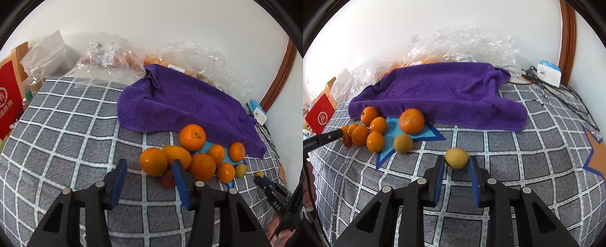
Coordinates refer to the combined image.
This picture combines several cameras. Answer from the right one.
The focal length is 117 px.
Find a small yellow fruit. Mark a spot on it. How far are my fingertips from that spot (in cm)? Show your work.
Where the fingertips would meet: pixel (457, 161), depth ≈ 12.9 cm
Small yellow fruit: pixel (456, 158), depth ≈ 11.1 cm
Ahead = object depth - fingertip depth = 11.1 - 12.9 = -1.8 cm
Right of the fingertips ≈ -0.1 cm
Down from the fingertips ≈ -0.8 cm
Straight-line distance = √(ahead² + right² + down²) = √((-1.8)² + (-0.1)² + (-0.8)²) = 2.0 cm
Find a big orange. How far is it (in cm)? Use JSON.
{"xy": [411, 121], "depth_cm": 15.6}
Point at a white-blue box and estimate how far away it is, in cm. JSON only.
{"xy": [548, 74], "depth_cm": 25.5}
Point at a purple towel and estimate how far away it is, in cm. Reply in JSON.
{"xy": [447, 93], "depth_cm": 23.0}
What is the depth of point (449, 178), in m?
0.121
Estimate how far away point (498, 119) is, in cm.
15.6
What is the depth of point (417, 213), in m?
0.046
